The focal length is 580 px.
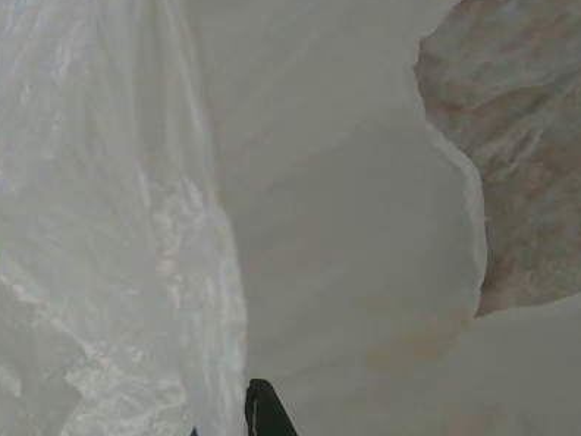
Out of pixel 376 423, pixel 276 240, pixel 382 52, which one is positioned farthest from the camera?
pixel 382 52

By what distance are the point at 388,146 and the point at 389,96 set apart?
0.030m

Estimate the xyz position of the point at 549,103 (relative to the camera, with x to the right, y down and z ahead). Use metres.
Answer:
(0.121, -0.054, 0.281)

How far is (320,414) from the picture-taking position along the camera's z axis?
27.0 cm

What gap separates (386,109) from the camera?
318mm

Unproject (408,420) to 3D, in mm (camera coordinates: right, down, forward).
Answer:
(52, 89, 262)

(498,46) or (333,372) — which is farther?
(498,46)

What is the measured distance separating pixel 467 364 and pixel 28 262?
0.229 m

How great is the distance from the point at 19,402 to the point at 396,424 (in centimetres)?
19.2

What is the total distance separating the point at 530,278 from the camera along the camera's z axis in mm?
261

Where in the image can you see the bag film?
(198,219)

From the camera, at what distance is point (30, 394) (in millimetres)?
292

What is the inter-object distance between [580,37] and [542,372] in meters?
0.156

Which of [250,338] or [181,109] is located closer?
[250,338]

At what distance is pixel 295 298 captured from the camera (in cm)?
28.4

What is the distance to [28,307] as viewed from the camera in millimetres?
301

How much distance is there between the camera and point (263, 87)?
31.3cm

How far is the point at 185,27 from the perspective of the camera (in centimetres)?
31.6
